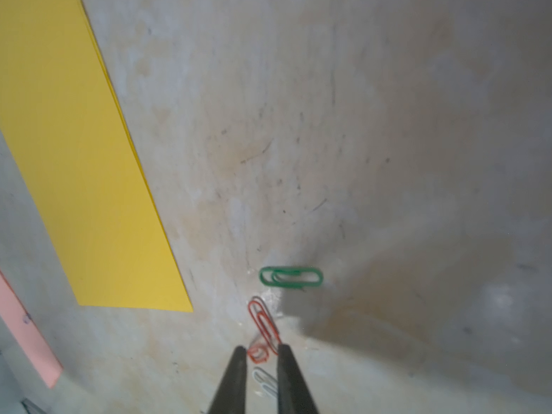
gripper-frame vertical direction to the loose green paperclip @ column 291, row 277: up
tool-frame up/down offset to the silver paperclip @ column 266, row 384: down 3.8 centimeters
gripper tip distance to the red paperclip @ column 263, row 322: 1.5 centimeters
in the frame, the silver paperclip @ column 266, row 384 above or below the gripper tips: below
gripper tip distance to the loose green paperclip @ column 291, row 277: 3.0 centimeters
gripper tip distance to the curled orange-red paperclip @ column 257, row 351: 2.5 centimeters
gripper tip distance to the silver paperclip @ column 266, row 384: 3.9 centimeters
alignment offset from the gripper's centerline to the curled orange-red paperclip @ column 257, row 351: left 0.4 centimeters, down 2.0 centimeters
